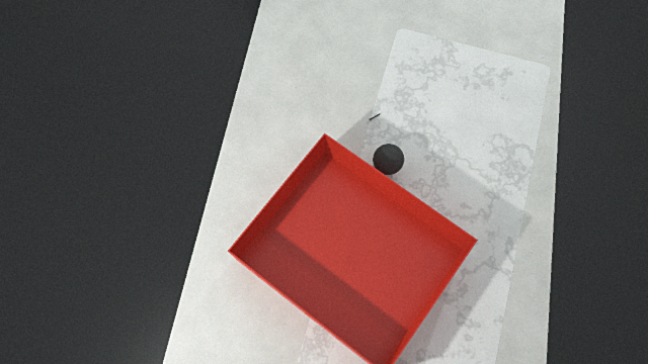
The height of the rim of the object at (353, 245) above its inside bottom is 82 mm.
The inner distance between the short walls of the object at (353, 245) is 304 mm.
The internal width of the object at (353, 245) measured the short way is 252 mm.
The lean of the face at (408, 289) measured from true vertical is 90°.
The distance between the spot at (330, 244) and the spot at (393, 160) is 184 mm.
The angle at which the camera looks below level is 72°.
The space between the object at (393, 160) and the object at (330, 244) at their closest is 19 mm.
